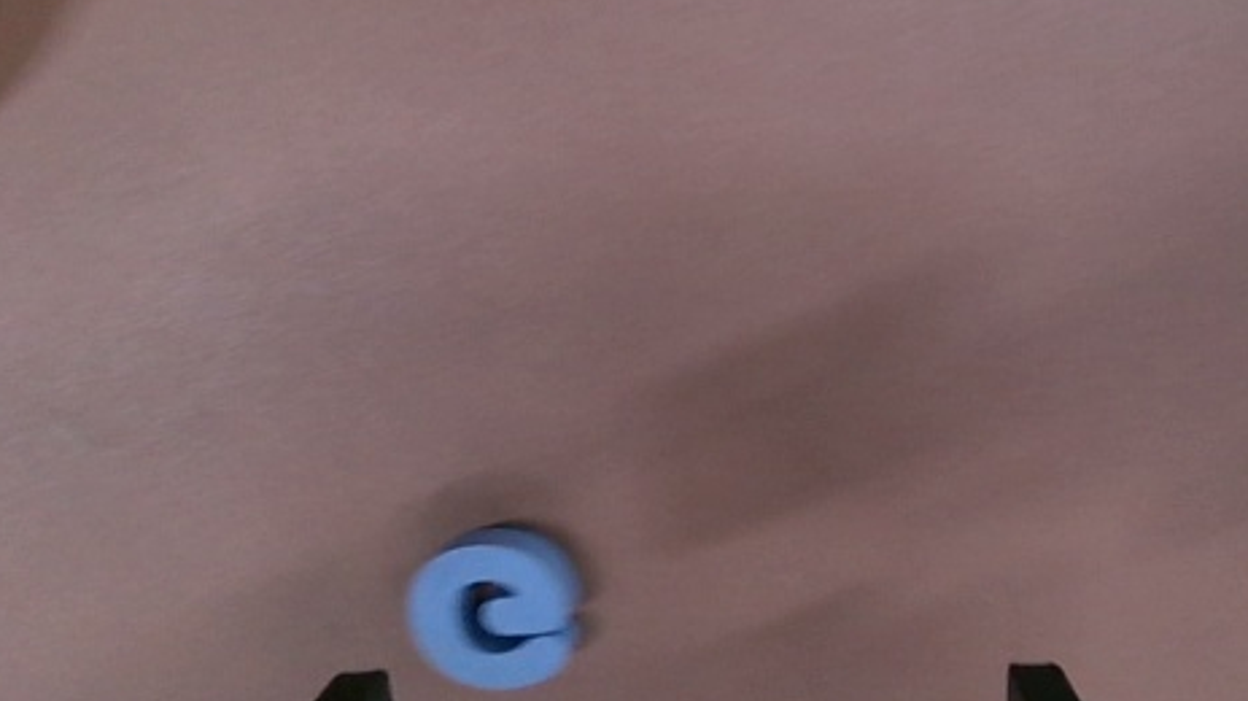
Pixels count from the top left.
what is distance of the blue round letter to the camera
Roughly is fine.

Roughly 8 inches from the viewpoint.

Does the blue round letter measure less than 3 inches from side to side?

yes

